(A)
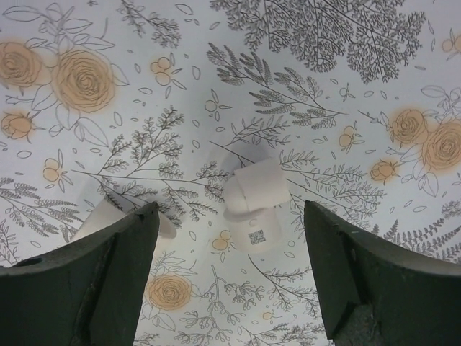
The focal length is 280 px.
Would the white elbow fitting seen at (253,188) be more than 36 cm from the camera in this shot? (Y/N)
N
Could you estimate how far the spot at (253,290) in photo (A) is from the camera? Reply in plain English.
Roughly 25.6 cm.
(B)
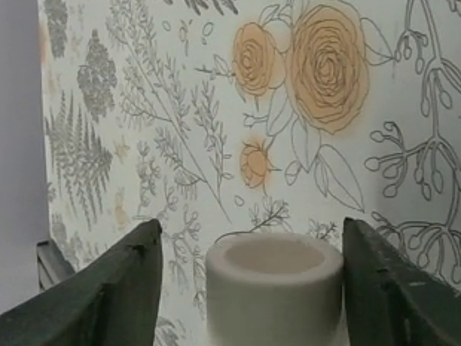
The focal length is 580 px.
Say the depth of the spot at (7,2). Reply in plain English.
I'd estimate 50.4 cm.
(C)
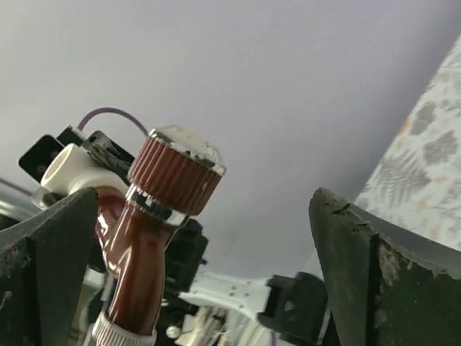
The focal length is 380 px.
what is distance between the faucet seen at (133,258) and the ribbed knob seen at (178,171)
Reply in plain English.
approx 3.9 cm
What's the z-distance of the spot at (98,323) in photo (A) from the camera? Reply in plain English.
The depth is 8.4 cm.
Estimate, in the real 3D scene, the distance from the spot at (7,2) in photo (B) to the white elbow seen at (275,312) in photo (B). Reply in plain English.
45.7 cm or so.
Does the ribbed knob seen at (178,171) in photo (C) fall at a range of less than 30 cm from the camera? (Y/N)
Y
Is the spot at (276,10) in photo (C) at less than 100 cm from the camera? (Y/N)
Y
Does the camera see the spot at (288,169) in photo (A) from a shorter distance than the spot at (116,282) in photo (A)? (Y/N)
N
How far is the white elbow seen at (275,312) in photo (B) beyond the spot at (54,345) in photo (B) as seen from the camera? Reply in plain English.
Roughly 5.7 cm farther from the camera.
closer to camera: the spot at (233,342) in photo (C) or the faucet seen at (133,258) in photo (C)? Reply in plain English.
The faucet seen at (133,258) in photo (C), it seems.
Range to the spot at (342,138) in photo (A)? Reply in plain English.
The camera is 21.7 cm from the spot at (342,138) in photo (A).
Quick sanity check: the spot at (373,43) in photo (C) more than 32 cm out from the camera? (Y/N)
Y
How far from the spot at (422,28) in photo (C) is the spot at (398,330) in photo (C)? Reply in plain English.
Close to 72.5 cm.
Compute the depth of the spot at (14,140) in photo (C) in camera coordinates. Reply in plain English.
About 78.0 cm from the camera.
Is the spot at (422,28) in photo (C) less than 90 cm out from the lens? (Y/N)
Y
